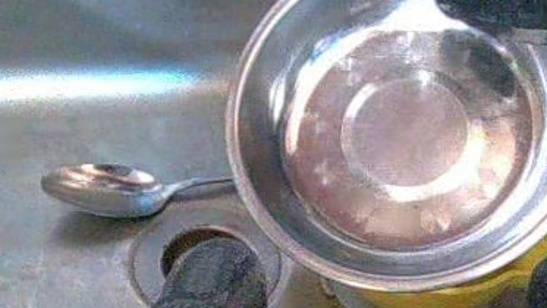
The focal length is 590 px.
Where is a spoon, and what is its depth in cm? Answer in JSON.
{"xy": [116, 188], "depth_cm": 33.9}
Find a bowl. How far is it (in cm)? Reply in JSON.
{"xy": [409, 118], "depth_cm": 25.9}
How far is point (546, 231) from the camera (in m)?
0.221
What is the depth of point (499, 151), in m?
0.250
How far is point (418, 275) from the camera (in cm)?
23.2
